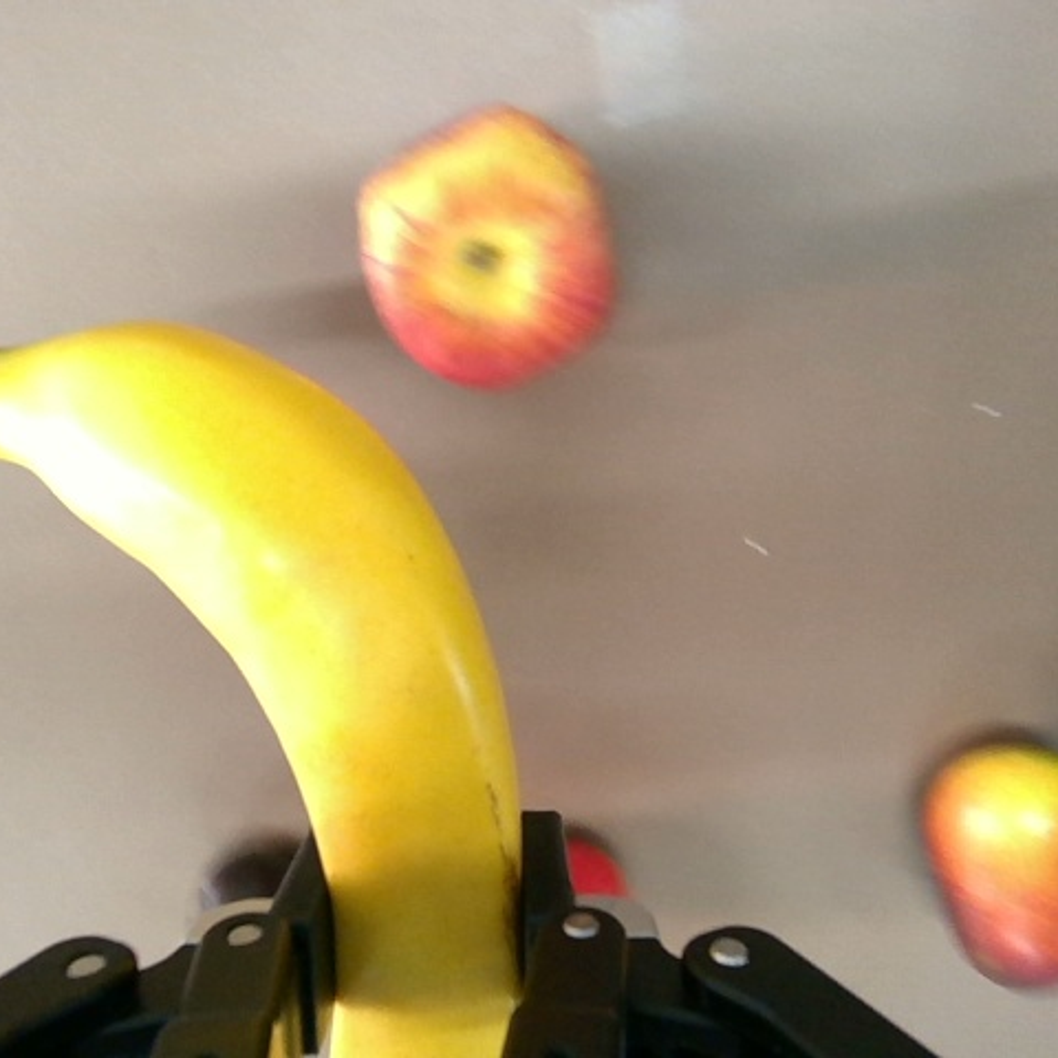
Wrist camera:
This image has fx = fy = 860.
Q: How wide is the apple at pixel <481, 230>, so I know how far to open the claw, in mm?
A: 66 mm.
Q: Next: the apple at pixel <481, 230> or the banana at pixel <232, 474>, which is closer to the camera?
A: The banana.
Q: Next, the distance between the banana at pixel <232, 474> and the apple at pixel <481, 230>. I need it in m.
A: 0.123 m.
